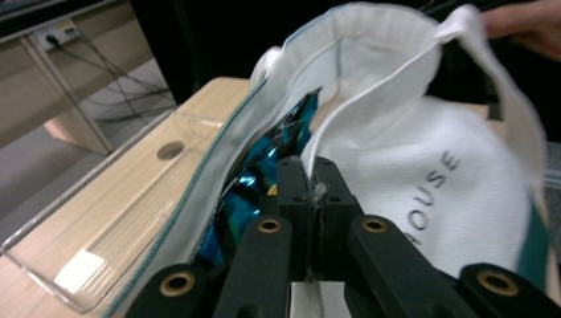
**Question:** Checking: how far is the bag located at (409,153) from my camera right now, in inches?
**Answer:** about 6.4 inches

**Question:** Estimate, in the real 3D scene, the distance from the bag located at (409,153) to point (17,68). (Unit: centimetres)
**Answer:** about 159.0 centimetres

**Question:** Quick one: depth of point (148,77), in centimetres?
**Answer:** about 200.9 centimetres

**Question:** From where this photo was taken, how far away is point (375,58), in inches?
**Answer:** about 8.9 inches

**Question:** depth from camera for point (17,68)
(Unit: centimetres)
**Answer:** about 118.3 centimetres

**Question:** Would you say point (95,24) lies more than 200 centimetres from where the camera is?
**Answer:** no

